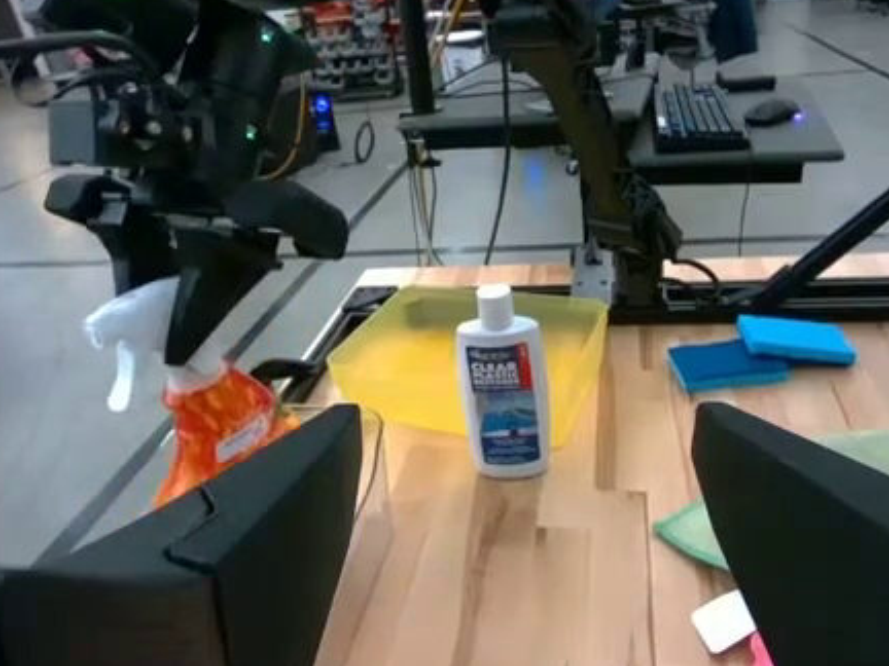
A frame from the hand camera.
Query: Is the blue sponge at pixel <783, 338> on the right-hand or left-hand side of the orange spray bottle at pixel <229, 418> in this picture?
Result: right
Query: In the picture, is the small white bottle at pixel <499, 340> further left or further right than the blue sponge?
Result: left
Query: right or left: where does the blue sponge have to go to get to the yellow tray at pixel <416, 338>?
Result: left
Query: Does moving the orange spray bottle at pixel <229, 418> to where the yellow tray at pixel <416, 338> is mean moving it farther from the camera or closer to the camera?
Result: farther
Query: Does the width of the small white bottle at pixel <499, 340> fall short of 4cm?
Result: no
